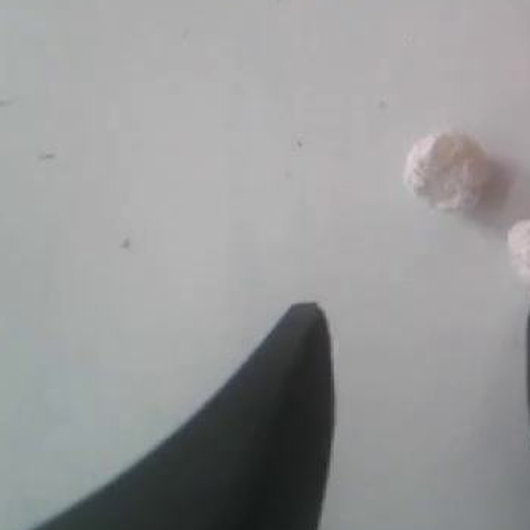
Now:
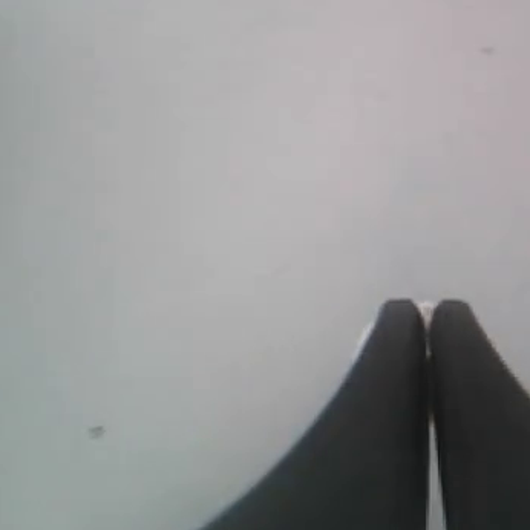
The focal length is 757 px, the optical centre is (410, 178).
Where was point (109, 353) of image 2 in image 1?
out of view
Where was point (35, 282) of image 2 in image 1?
out of view
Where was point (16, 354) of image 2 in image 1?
out of view
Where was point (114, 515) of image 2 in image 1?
out of view
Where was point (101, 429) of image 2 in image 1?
out of view
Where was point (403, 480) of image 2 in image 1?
on the gripper
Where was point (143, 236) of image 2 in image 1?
out of view
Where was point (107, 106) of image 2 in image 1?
out of view
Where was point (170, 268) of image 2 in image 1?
out of view
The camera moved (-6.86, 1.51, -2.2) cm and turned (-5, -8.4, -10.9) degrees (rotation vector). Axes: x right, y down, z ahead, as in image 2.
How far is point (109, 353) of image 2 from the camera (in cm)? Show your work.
In image 1: out of view, so can't triangulate
Depth ≈ 22.3 cm
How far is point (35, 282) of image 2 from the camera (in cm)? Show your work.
In image 1: out of view, so can't triangulate
Depth ≈ 23.4 cm
